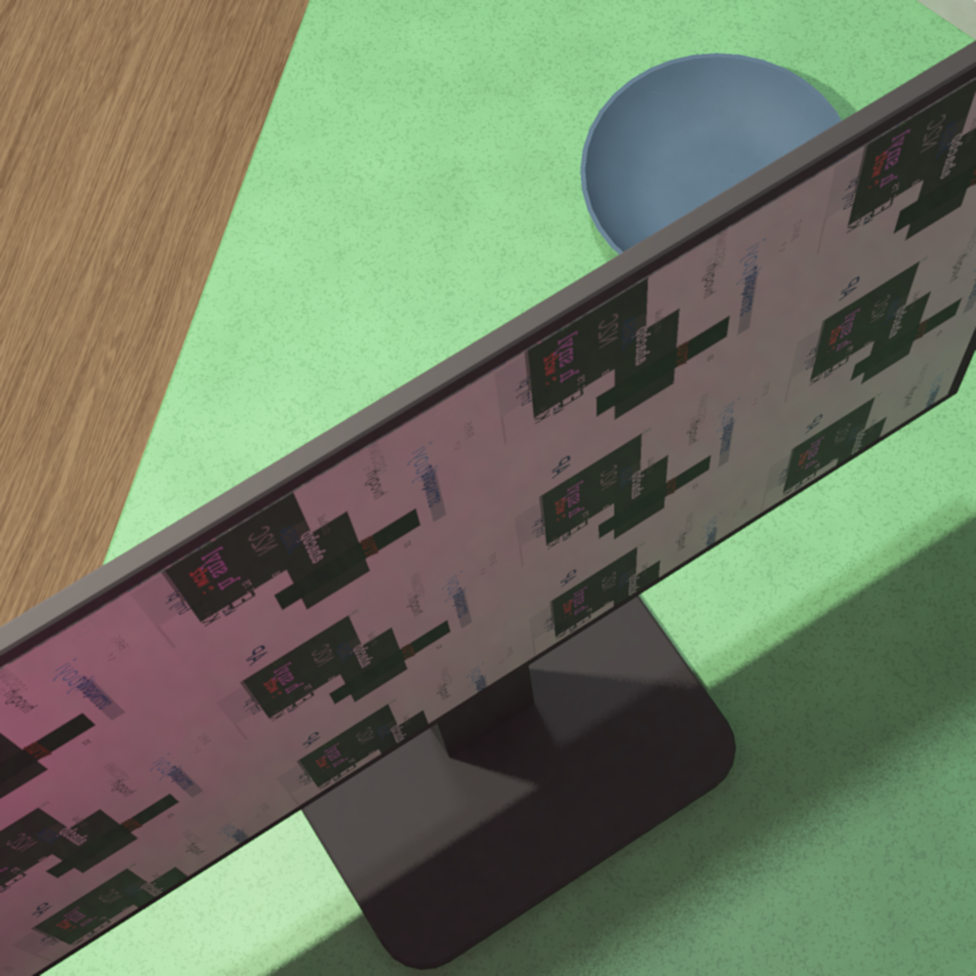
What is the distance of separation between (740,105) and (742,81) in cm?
1.5

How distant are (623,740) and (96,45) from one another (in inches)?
48.60

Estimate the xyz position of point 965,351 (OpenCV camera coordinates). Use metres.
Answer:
(0.228, -0.065, 0.879)

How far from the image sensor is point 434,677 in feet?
2.698

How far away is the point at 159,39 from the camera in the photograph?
1954 millimetres

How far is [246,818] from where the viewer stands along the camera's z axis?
83.6 centimetres

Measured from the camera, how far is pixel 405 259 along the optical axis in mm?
1123

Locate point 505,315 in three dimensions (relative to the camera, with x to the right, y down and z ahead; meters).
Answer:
(0.010, -0.103, 1.105)

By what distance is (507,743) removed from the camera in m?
1.001

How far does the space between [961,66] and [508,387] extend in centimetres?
18.1

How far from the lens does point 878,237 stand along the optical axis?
26.81 inches

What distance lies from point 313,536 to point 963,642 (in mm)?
522

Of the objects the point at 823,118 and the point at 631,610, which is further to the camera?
the point at 823,118

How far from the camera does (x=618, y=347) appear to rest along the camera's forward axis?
0.625 metres

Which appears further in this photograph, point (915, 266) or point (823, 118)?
point (823, 118)

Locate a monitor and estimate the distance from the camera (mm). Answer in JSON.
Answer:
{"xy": [489, 568], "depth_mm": 740}

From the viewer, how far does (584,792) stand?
0.989 m

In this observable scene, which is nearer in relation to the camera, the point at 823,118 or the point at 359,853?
the point at 359,853
